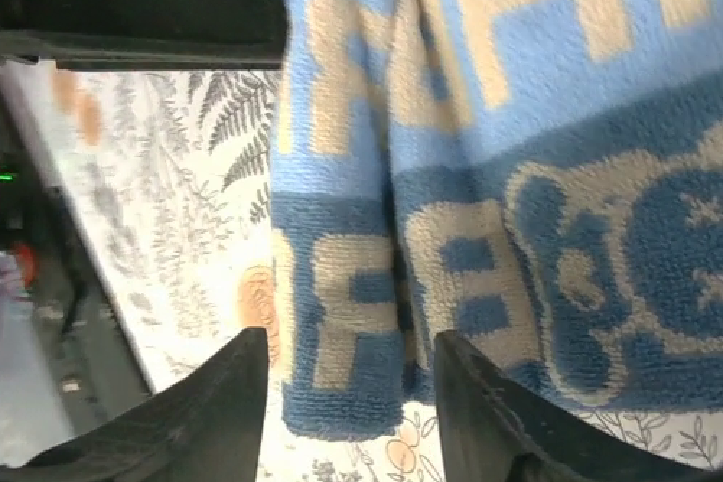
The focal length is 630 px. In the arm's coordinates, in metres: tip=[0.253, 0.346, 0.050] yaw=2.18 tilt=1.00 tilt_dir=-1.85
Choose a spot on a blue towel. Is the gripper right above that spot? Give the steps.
Blue towel: at (616, 143)
Going straight down, the gripper lands at: (391, 326)
Gap right in the picture ≈ 0.050 m
Gap up in the picture ≈ 0.046 m
Picture right, in the arm's axes = (cos(yaw), sin(yaw)) = (cos(2.18), sin(2.18)) = (-0.572, 0.820)
Picture up, in the arm's axes = (-sin(yaw), cos(yaw)) = (-0.820, -0.572)
Move = gap right × picture right + gap up × picture up = 0.050 × (-0.572, 0.820) + 0.046 × (-0.820, -0.572) = (-0.066, 0.015) m
New position = tip + move = (0.253, 0.346) + (-0.066, 0.015) = (0.187, 0.361) m
Length of the move = √((-0.066)² + 0.015²) = 0.068 m
Lined up (within 0.02 m)? 0.068 ≥ 0.02, so no
